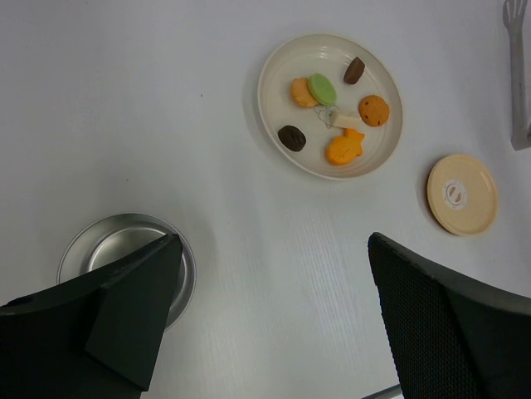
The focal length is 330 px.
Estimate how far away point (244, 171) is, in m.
0.39
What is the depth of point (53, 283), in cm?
32.1
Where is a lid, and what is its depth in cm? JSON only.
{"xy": [461, 186], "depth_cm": 44.9}
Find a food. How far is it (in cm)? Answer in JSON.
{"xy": [373, 108], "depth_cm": 43.5}
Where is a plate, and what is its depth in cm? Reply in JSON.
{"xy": [327, 54], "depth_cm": 43.6}
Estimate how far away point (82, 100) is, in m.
0.36
